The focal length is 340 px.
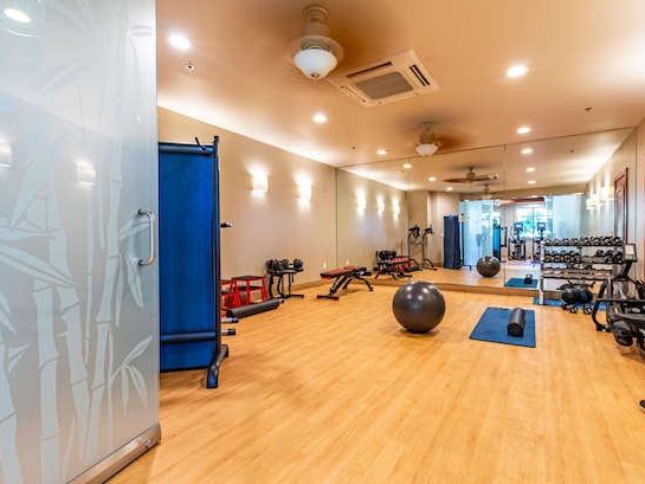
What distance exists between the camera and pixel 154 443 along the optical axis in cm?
189

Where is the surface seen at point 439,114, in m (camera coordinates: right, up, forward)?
(1.73, 1.88, 4.87)

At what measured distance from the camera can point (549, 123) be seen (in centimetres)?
519

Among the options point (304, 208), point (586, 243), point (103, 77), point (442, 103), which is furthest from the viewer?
point (304, 208)

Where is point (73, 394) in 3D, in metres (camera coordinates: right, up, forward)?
(-1.05, -0.65, 1.47)

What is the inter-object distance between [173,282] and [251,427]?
56.1 inches

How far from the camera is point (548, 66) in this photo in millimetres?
3427

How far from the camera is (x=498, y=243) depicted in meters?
9.85

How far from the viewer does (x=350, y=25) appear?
111 inches

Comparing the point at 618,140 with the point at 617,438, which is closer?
the point at 617,438

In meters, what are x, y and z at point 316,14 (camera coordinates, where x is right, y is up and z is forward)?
(-0.04, 1.79, 2.67)

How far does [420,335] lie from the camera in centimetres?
386

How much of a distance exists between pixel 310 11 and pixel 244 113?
2.49 meters

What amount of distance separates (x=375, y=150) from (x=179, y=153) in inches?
191

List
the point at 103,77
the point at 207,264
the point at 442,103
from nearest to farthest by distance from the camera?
the point at 103,77, the point at 207,264, the point at 442,103

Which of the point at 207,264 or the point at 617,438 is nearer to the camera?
the point at 617,438

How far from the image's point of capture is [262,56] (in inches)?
133

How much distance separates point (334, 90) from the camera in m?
4.07

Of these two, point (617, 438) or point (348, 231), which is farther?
point (348, 231)

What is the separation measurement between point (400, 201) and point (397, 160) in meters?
1.49

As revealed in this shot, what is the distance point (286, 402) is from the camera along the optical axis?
7.70ft

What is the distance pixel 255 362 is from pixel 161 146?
2.08 metres

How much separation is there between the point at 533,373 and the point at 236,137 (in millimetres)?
5388
